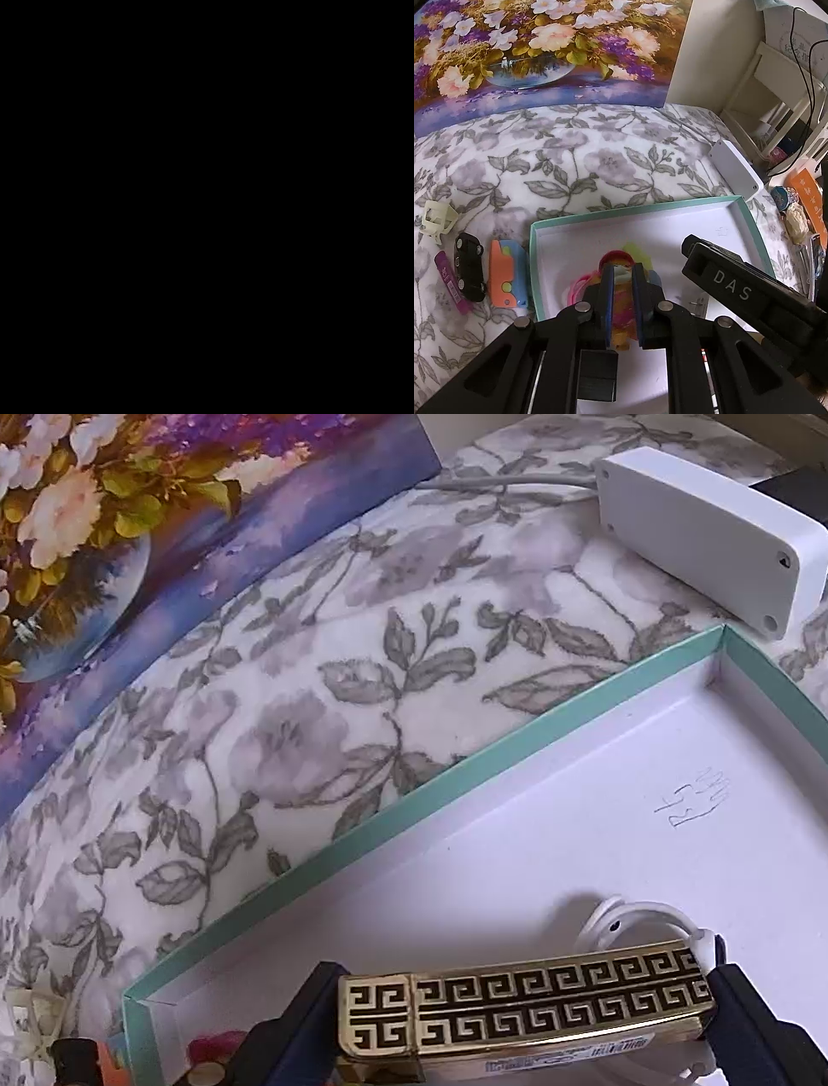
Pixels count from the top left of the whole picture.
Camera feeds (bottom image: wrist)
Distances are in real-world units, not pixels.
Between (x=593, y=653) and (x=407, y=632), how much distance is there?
9.5 centimetres

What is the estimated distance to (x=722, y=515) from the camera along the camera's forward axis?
0.166 metres

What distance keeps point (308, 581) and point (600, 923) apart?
0.924ft

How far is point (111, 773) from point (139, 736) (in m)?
0.035

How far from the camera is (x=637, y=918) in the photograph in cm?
13.4

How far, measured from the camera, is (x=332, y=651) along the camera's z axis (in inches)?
11.00

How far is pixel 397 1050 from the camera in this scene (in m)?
0.087

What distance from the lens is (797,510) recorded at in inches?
6.43

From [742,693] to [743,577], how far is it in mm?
53

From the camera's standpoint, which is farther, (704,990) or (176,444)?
(176,444)

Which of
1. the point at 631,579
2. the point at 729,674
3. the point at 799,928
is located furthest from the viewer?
the point at 631,579

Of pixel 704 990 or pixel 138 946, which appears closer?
pixel 704 990

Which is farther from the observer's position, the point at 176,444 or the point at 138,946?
the point at 176,444

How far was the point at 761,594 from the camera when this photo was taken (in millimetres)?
170

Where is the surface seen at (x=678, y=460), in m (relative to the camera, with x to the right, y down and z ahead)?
(0.111, -0.139, 0.193)

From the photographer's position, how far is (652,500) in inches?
7.76

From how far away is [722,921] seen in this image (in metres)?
0.135

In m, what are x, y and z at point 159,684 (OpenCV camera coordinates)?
(-0.190, -0.053, 0.356)

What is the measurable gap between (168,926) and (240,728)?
111 millimetres

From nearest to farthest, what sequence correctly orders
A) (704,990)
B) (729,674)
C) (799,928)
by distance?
(704,990) → (799,928) → (729,674)

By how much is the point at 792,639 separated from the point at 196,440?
0.363m

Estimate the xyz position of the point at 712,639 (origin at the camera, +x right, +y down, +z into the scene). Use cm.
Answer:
(10.2, -4.2, 16.0)

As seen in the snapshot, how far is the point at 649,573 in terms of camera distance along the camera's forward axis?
222 mm
